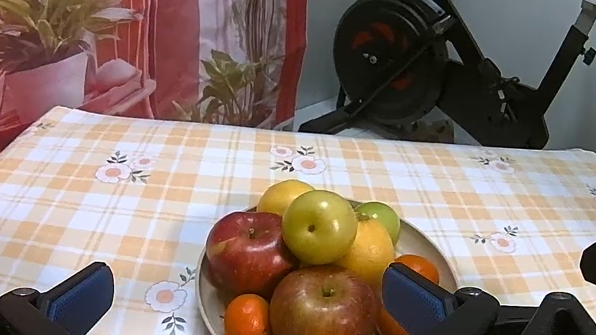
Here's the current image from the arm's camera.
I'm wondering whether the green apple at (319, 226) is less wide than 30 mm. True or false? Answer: False.
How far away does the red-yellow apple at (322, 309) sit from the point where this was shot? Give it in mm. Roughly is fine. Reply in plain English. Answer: About 223 mm from the camera.
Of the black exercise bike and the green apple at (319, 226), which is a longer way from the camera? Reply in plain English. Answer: It's the black exercise bike.
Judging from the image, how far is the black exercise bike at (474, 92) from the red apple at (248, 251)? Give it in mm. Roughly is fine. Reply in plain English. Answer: Best guess: 1199 mm.
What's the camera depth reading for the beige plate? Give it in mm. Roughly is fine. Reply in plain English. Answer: Its depth is about 269 mm.
